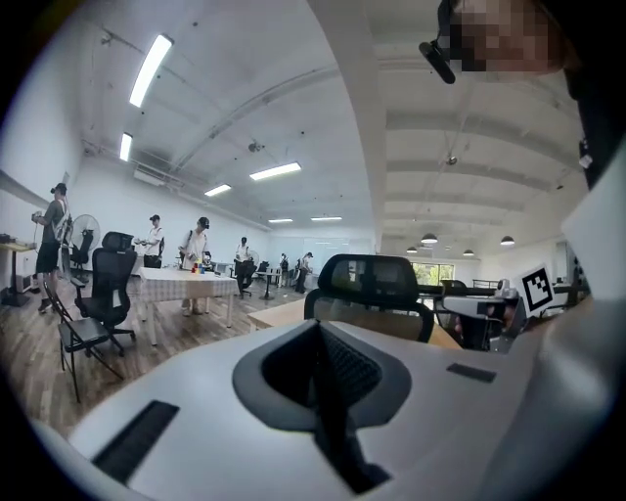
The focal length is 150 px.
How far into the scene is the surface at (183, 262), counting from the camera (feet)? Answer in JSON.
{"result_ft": 6.4}
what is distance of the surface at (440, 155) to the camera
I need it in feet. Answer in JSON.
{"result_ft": 8.0}
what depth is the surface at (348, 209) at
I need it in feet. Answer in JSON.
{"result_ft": 19.6}
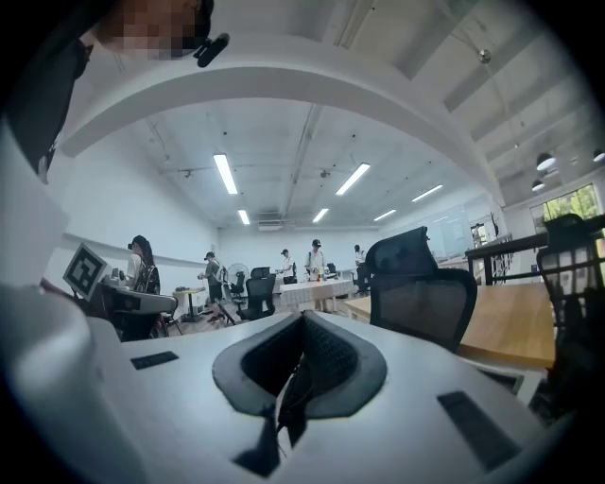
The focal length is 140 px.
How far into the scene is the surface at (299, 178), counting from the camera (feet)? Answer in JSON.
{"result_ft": 12.4}
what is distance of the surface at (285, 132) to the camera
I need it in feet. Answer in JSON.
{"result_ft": 7.4}
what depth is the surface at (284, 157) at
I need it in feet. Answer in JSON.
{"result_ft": 9.5}
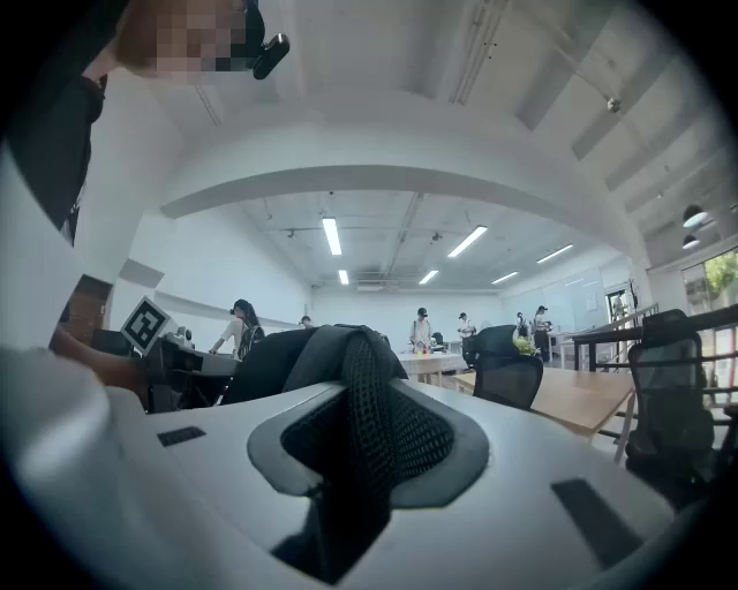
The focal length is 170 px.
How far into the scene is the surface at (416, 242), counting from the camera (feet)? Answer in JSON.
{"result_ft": 15.4}
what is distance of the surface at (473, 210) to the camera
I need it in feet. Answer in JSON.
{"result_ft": 11.0}
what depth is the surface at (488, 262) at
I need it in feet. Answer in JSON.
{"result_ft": 19.1}
